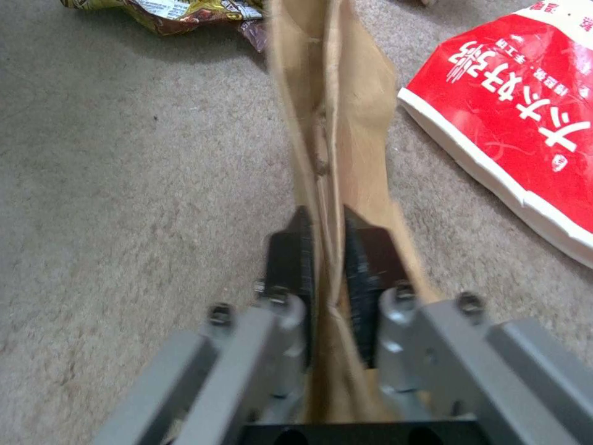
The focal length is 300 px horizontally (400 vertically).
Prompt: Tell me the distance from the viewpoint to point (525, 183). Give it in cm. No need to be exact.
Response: 19 centimetres

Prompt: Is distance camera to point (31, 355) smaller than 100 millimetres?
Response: Nope

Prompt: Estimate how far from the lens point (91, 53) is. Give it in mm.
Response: 240 millimetres

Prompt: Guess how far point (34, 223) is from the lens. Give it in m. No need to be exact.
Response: 0.17 metres

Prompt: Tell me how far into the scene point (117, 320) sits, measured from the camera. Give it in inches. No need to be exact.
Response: 6 inches

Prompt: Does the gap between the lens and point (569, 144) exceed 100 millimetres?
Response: Yep

